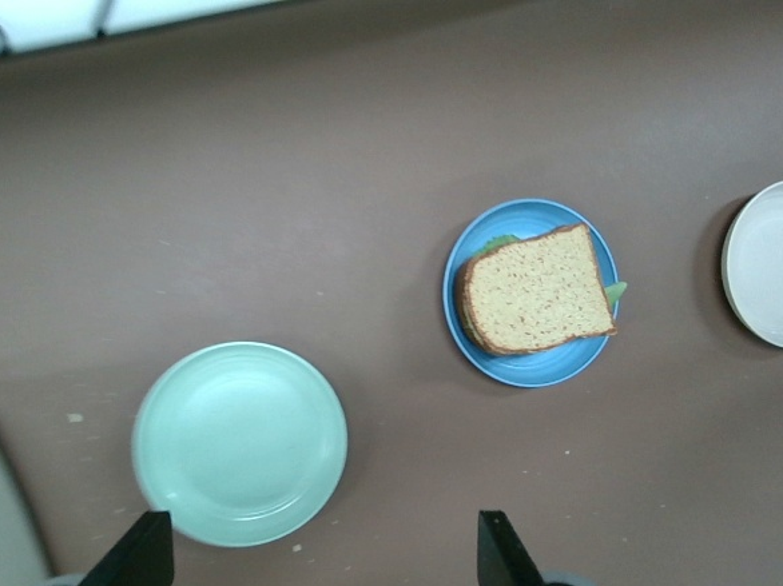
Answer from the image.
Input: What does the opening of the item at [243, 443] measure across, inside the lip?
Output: 18.8 centimeters.
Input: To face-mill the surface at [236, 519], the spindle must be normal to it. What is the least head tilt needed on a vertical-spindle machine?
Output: 24°.
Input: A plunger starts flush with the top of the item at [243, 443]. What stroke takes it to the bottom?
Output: 1.7 centimeters.
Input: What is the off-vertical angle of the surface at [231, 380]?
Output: 81°.
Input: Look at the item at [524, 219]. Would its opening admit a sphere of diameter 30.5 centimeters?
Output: No.
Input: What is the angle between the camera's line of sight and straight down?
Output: 14°.
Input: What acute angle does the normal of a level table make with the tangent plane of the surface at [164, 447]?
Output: 71°.
